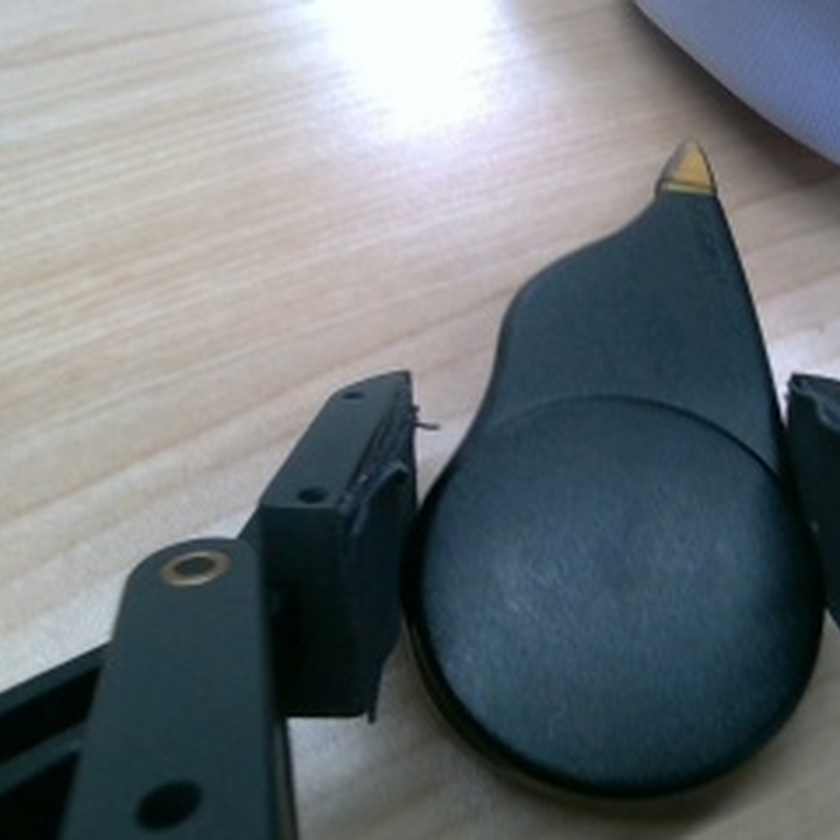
> What does the black teardrop-shaped correction tape measure across? Answer in inches. Just the number.
1.7
> In the real world, how long is the black teardrop-shaped correction tape? Answer in inches. Just the number.
2.5
> Camera distance of the black teardrop-shaped correction tape? Answer in inches. Just the number.
3.2
